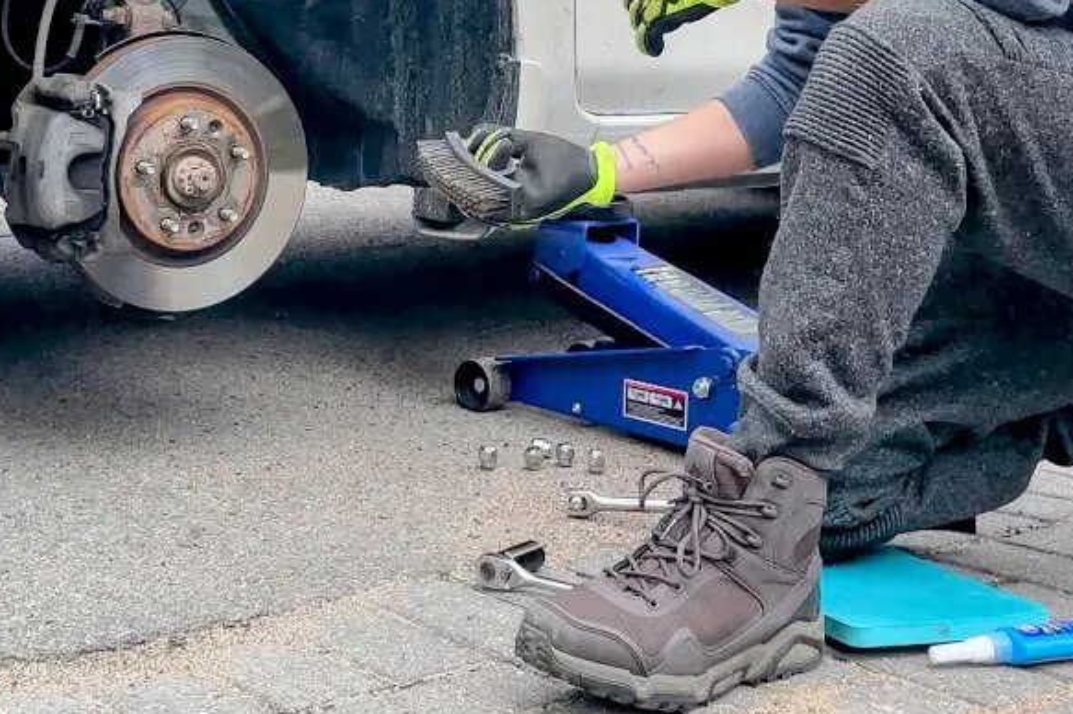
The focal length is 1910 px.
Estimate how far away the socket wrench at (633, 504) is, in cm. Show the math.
Edge pixels: (565, 504), (672, 504)
Physical size across the view ≈ 13.4 cm
Apparent size = 672 − 565 = 107 px
Depth = focal length × physical size / apparent size = 1910 × 13.4 / 107 = 239.2 cm
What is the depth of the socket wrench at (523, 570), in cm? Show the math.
Edge pixels: (475, 583), (570, 582)
Physical size across the view ≈ 10.4 cm
Apparent size = √((570 − 475)² + (583 − 582)²) = 95 px
Depth = focal length × physical size / apparent size = 1910 × 10.4 / 95 = 209.1 cm
